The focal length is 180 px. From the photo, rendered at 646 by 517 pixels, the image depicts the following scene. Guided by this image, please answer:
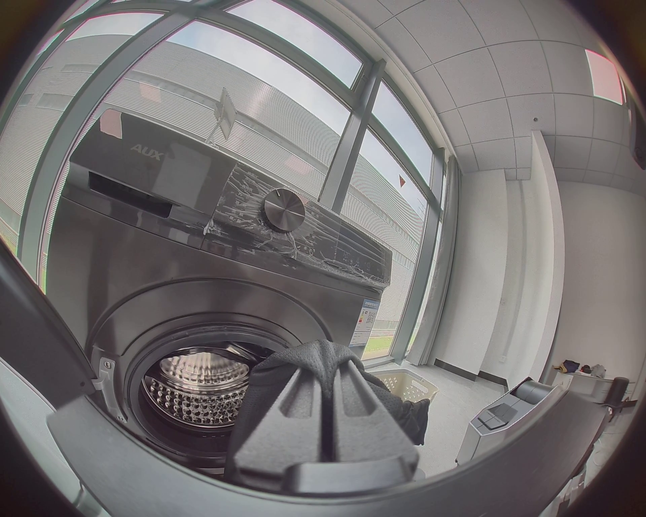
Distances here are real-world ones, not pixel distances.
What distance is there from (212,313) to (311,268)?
154mm

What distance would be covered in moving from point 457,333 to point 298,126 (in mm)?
2624

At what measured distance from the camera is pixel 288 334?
0.27 m

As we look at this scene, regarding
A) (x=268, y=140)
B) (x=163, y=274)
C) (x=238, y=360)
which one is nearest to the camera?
(x=163, y=274)

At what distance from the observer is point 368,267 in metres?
0.34

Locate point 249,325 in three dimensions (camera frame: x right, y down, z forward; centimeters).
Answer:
(-10.6, 9.8, 23.3)

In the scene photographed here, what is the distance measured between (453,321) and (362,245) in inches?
88.69

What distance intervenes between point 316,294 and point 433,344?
2.37 metres

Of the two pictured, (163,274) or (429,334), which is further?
(429,334)

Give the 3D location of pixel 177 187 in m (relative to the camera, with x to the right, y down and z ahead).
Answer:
(-0.159, -0.077, 0.149)

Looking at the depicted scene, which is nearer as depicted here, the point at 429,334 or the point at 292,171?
the point at 292,171

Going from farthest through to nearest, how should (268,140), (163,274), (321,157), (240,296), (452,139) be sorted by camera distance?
1. (452,139)
2. (321,157)
3. (268,140)
4. (240,296)
5. (163,274)

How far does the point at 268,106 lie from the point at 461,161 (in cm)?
272.4

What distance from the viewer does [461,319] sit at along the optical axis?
1.71 metres

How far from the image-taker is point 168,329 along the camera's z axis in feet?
0.54

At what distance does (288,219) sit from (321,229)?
2.64 inches

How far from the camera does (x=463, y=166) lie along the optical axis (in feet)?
6.69

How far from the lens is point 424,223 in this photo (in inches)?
76.65

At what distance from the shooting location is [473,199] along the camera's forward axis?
191.7 centimetres

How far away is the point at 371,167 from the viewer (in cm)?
127.5

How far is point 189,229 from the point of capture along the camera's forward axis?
0.17 metres

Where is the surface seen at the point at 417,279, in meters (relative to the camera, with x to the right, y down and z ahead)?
(1.103, 0.251, 1.885)

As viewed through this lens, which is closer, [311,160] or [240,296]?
[240,296]
